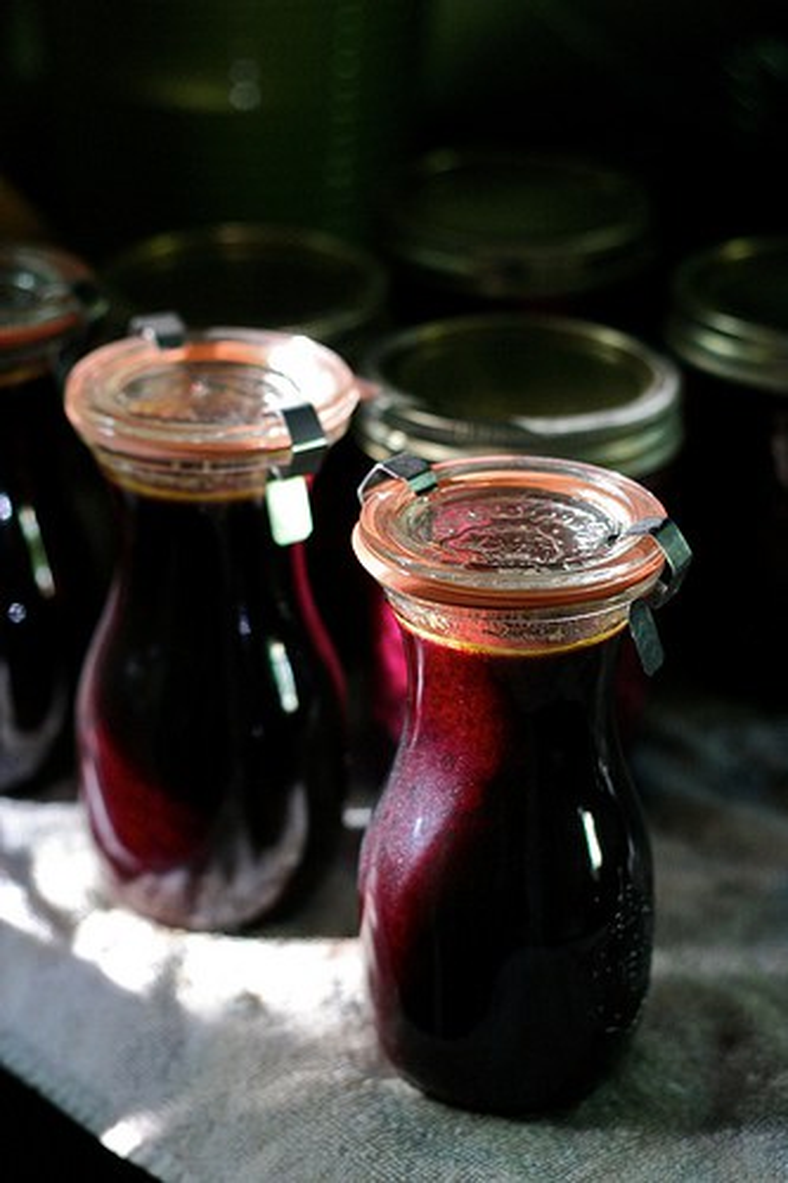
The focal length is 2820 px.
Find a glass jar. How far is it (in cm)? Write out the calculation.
Pixel: (509, 774)
Edges: (505, 1110), (519, 457)
Size in pixels = sqrt((519 - 505)^2 + (1110 - 457)^2) = 653 px
Real size: about 14.9 cm
Distance = focal length * real size / size in pixels = 2820 * 14.9 / 653 = 64.3 cm
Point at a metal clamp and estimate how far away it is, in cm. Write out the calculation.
Pixel: (661, 587)
Edges: (647, 673), (668, 519)
Size in pixels = sqrt((668 - 647)^2 + (673 - 519)^2) = 155 px
Real size: about 3.4 cm
Distance = focal length * real size / size in pixels = 2820 * 3.4 / 155 = 61.9 cm
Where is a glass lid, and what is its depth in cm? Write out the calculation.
Pixel: (509, 533)
Edges: (356, 528), (654, 538)
Size in pixels = sqrt((654 - 356)^2 + (538 - 528)^2) = 298 px
Real size: about 6.8 cm
Distance = focal length * real size / size in pixels = 2820 * 6.8 / 298 = 64.3 cm
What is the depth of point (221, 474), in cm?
67.4
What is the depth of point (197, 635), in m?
0.700
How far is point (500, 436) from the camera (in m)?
0.758
